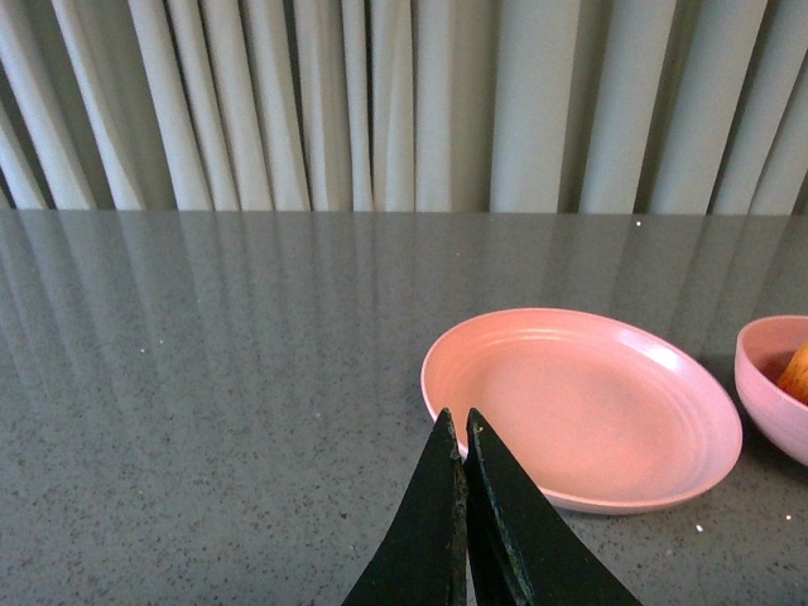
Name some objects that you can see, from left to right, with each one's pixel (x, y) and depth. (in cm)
- white curtain: [591, 106], 67.4 cm
- pink plate: [604, 414], 33.9 cm
- pink bowl: [765, 346], 34.5 cm
- orange food item: [793, 380], 31.7 cm

